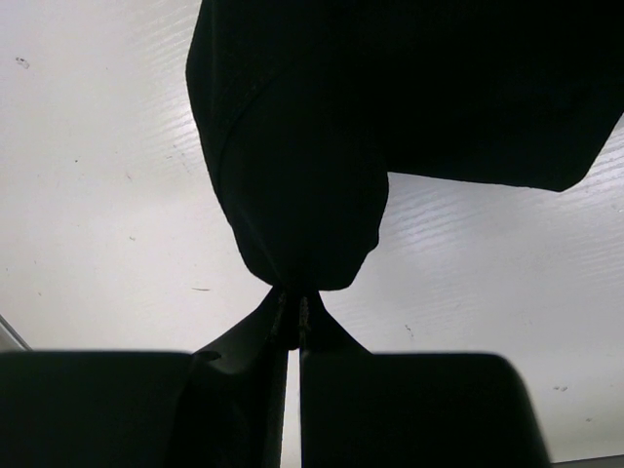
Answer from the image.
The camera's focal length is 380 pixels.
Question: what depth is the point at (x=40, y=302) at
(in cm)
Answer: 29.5 centimetres

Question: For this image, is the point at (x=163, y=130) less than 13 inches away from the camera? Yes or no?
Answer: Yes

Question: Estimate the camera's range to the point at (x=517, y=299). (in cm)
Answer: 24.4 centimetres

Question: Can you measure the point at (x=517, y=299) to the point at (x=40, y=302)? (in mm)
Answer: 347 millimetres

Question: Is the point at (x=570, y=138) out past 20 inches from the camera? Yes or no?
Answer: No

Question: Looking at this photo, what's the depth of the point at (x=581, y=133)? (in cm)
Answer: 18.7 centimetres

